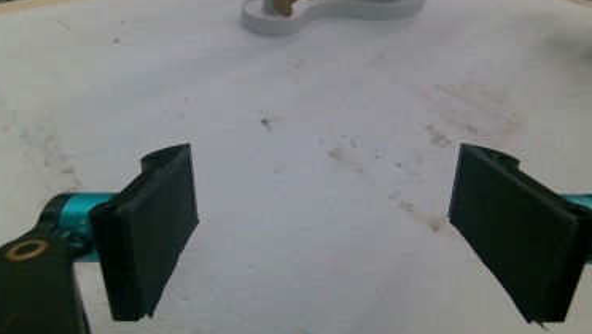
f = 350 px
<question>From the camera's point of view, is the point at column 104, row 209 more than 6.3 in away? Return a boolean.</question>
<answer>false</answer>
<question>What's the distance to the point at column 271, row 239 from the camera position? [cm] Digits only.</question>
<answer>16.7</answer>
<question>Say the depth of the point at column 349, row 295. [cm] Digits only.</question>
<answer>15.2</answer>
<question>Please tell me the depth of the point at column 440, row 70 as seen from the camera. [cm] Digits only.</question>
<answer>29.6</answer>
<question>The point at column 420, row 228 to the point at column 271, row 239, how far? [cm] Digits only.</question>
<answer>7.8</answer>
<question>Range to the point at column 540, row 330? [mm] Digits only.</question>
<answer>151</answer>
